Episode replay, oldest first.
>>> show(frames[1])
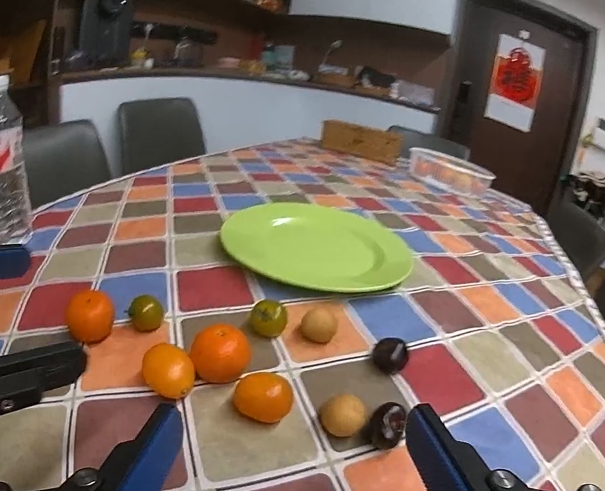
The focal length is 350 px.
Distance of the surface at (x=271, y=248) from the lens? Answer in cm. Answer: 38.4
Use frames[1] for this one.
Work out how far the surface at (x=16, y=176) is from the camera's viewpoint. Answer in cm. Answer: 30.7
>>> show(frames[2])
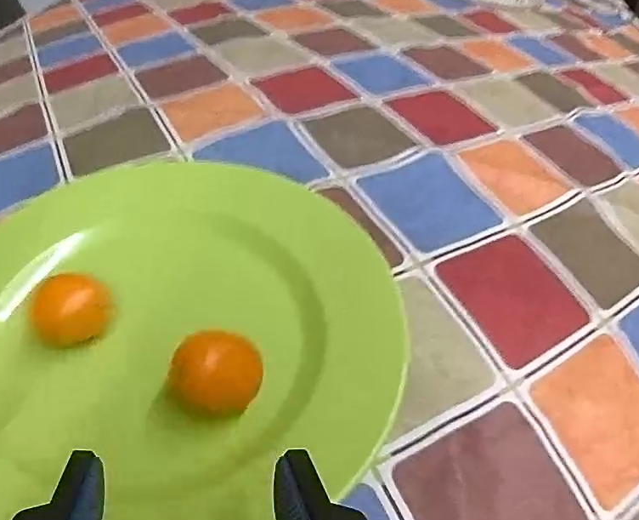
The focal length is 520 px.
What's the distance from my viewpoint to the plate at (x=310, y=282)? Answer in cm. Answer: 23.2
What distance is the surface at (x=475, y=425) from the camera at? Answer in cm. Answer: 20.1
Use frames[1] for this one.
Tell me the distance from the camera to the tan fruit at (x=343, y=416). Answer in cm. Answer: 17.8
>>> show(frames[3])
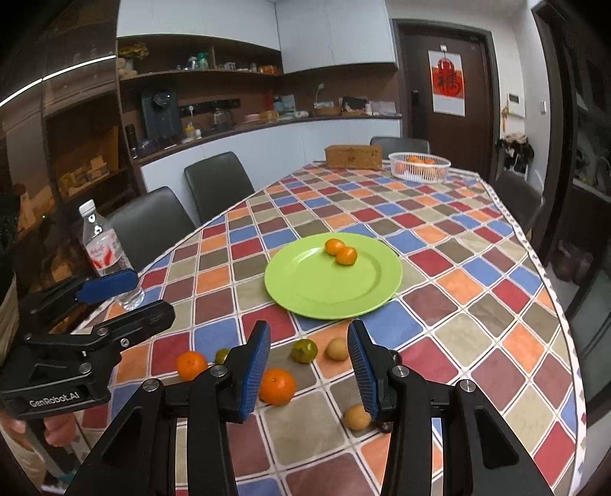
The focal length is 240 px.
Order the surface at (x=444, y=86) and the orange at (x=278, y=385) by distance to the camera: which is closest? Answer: orange at (x=278, y=385)
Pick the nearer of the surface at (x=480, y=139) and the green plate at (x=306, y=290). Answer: green plate at (x=306, y=290)
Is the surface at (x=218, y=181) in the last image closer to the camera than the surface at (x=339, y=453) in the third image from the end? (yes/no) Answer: No.
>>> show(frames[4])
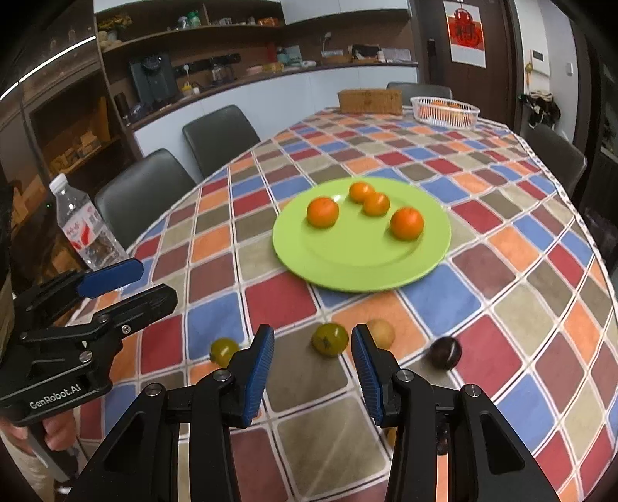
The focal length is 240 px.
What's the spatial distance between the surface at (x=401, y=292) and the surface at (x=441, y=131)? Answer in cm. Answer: 62.3
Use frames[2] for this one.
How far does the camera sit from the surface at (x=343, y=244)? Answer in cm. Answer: 24.2
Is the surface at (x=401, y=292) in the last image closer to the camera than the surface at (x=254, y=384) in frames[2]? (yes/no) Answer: No.
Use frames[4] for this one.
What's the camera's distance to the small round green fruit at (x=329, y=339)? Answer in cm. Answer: 17.9
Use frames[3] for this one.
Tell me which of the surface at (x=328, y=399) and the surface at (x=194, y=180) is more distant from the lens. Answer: surface at (x=194, y=180)
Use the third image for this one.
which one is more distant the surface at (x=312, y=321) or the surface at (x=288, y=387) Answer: surface at (x=312, y=321)
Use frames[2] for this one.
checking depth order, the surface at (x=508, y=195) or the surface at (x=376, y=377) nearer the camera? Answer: surface at (x=376, y=377)
